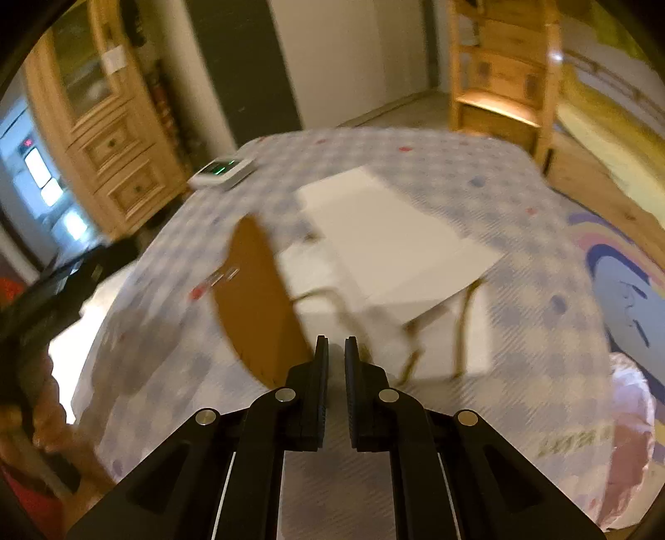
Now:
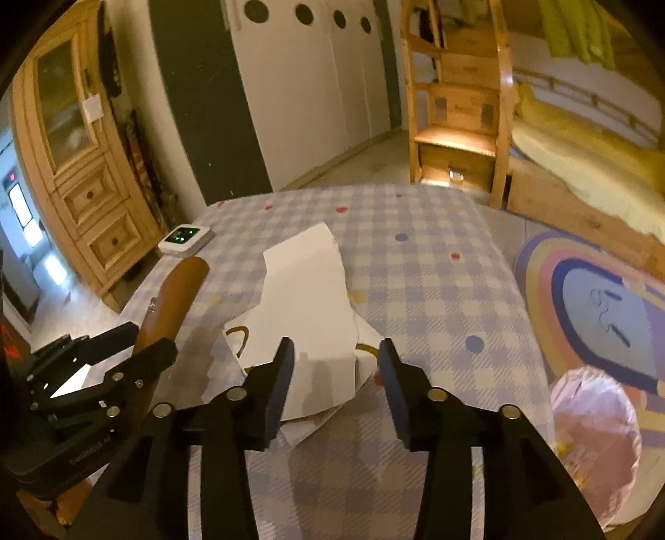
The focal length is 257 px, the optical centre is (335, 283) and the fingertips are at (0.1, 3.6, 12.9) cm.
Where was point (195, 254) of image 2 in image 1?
[236, 185]
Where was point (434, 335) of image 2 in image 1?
[520, 287]
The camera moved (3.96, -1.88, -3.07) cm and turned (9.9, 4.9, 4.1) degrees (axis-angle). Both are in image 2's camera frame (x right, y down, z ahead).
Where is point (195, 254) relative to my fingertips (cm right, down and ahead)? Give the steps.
Match in image 1: (236, 185)
Lens distortion: too large to triangulate
Depth ≈ 30.6 cm
Right of the camera ≈ -18.7 cm
Down from the camera ≈ -3.9 cm
Offset = (right, down, depth) − fingertips = (-18.7, -3.9, 30.6) − (0.1, 3.6, 12.9) = (-18.8, -7.5, 17.7) cm
Would the fingertips close on that exact spot? no
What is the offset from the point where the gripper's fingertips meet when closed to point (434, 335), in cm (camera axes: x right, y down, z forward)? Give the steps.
Match in image 1: (520, 287)
Lens distortion: too large to triangulate
Depth ≈ 17.3 cm
Right of the camera ≈ 7.1 cm
Down from the camera ≈ 3.8 cm
Offset = (right, down, depth) − fingertips = (7.1, 3.8, 17.3) − (0.1, 3.6, 12.9) = (7.0, 0.2, 4.4) cm
Would the fingertips close on that exact spot? no
